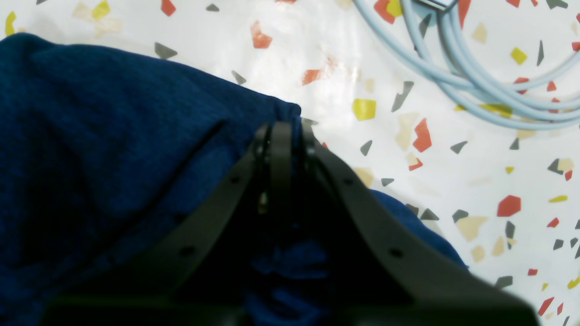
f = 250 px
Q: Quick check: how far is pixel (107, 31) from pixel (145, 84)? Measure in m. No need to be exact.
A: Straight line: 0.04 meters.
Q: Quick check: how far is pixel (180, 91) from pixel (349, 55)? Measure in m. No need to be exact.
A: Straight line: 0.08 meters.
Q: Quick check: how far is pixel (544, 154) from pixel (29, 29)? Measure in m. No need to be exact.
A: Straight line: 0.26 meters.
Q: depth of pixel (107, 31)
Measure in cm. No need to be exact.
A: The depth is 11 centimeters.
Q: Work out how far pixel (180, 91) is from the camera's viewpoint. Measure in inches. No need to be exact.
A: It's about 4 inches away.
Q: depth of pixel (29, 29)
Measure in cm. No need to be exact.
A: That's 11 centimeters.
